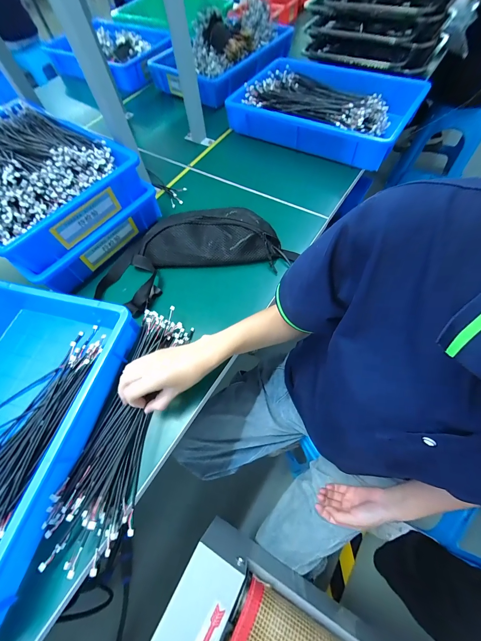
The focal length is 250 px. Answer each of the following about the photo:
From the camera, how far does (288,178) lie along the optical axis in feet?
2.33

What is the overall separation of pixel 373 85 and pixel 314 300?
704 mm

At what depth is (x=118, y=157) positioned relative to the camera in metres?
0.50

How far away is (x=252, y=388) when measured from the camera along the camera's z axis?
0.59 metres

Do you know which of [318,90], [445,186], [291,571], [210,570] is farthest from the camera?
[318,90]

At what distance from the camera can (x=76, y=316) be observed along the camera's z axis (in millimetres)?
476

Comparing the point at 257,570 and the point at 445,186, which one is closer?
the point at 445,186

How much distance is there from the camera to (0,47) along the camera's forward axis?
1.856ft

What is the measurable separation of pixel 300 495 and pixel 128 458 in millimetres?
388

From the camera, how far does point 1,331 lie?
0.48 metres

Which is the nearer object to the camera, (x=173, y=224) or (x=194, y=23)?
(x=173, y=224)

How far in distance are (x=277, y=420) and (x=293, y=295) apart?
1.198ft

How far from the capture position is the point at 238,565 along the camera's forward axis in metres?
0.41

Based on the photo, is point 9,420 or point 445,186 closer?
point 445,186

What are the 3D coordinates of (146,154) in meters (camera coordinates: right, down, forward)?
(-0.255, -0.451, 0.692)

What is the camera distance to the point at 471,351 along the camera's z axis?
173mm

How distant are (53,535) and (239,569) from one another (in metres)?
0.28

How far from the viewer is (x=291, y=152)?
65.7 cm

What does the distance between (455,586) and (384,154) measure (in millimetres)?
928

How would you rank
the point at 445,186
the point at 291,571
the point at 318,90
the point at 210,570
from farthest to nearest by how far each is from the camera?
the point at 318,90, the point at 291,571, the point at 210,570, the point at 445,186

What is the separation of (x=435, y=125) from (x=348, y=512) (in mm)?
1677

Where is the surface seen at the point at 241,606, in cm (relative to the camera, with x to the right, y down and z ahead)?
(0.2, 43.6, 38.8)

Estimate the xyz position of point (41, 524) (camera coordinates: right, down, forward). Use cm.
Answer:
(-24.8, 25.3, 31.6)
